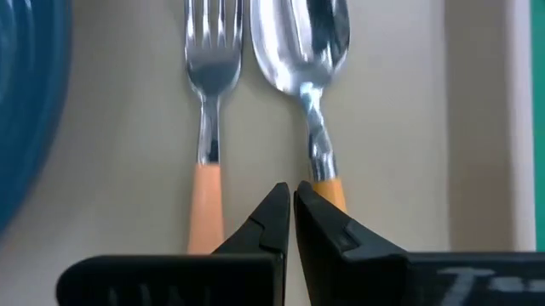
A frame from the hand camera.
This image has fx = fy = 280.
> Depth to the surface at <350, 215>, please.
0.131 m
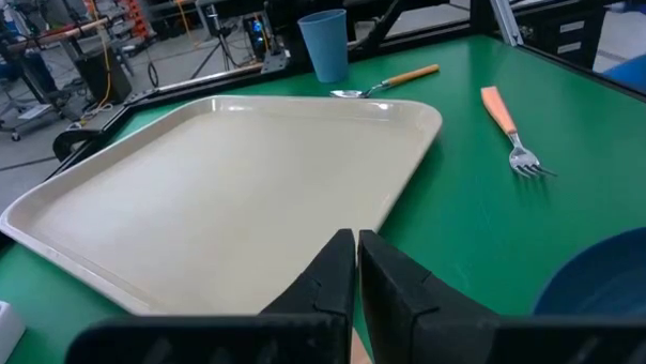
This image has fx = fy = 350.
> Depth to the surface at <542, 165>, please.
0.294 m
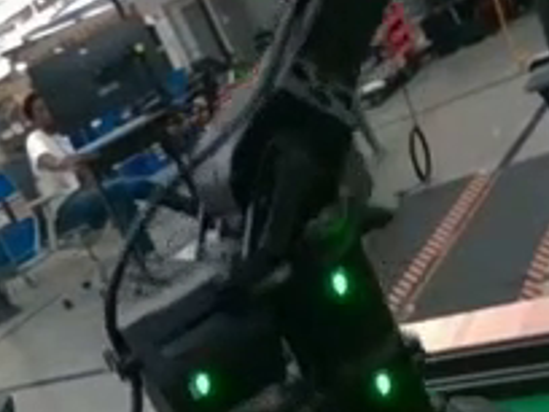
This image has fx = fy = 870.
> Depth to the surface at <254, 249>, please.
0.432 m
